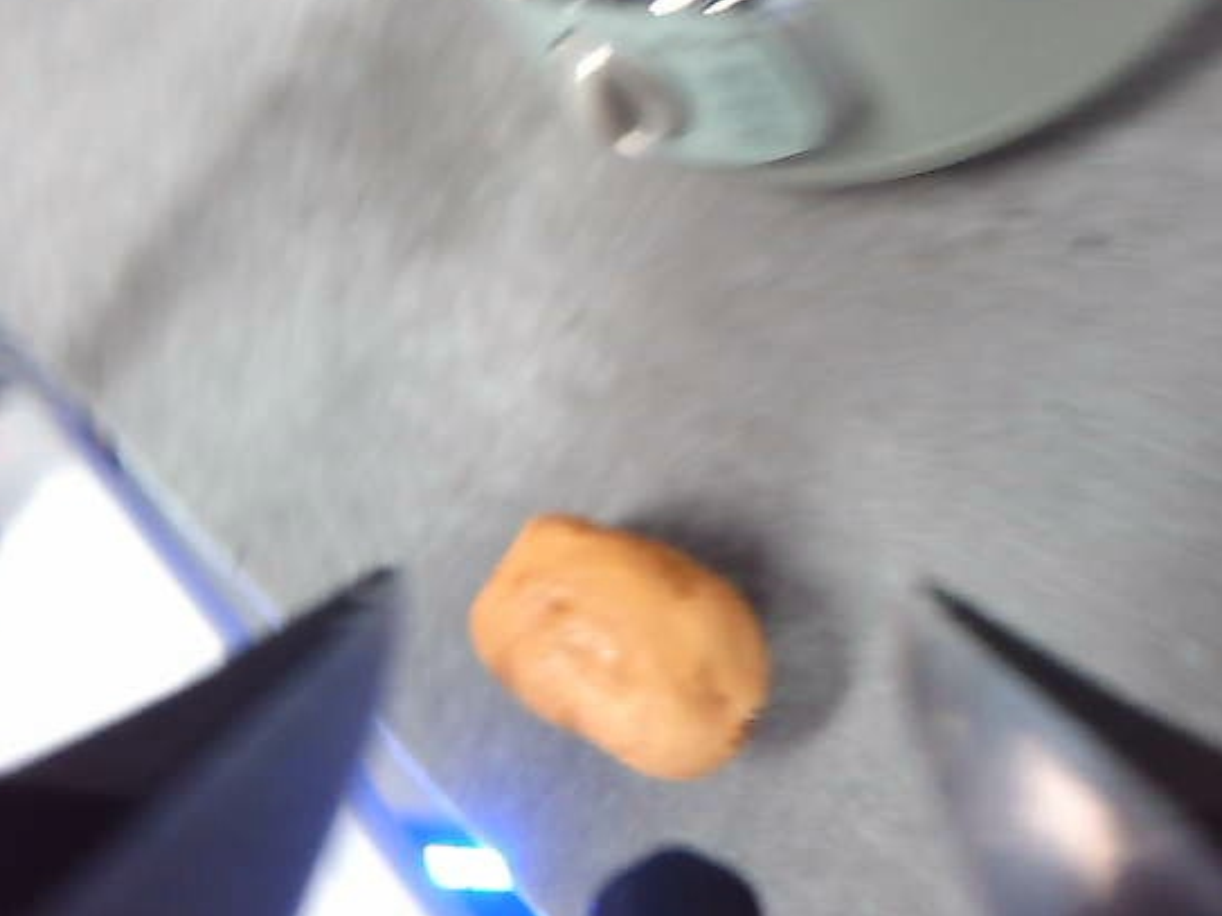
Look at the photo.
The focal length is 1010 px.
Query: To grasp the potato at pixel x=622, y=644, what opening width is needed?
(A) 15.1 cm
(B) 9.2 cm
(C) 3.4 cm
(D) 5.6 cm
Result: (D) 5.6 cm
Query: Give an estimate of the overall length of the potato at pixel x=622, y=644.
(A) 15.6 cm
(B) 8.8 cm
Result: (B) 8.8 cm
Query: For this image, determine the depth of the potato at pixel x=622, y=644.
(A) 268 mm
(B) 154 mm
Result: (A) 268 mm
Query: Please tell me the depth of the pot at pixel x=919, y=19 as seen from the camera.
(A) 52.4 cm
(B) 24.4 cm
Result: (B) 24.4 cm
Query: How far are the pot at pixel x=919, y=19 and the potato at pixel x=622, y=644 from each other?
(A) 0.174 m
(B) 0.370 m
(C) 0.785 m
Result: (A) 0.174 m
